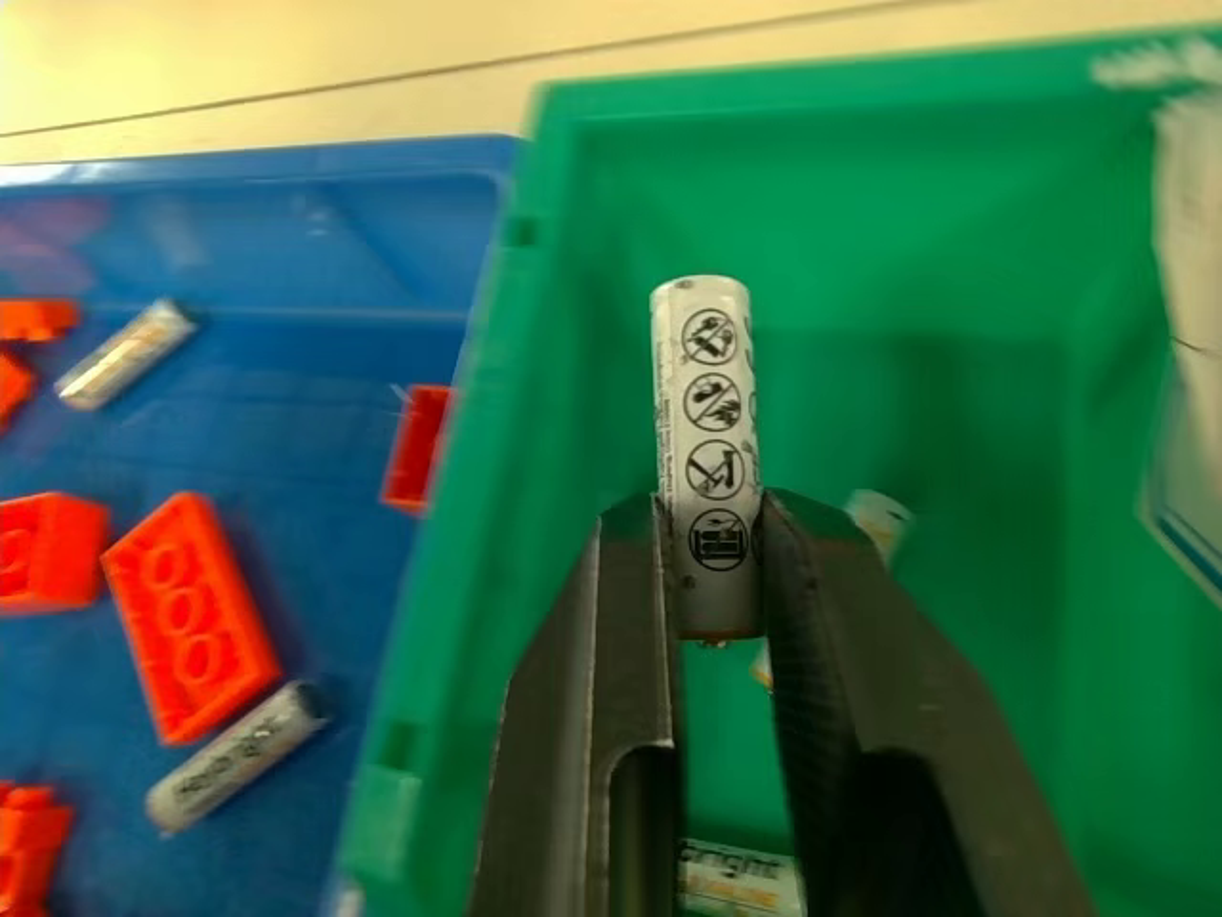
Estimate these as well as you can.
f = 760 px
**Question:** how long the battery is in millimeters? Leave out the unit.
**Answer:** 47

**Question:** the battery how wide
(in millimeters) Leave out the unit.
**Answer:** 12

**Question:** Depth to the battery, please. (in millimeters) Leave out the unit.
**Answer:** 94

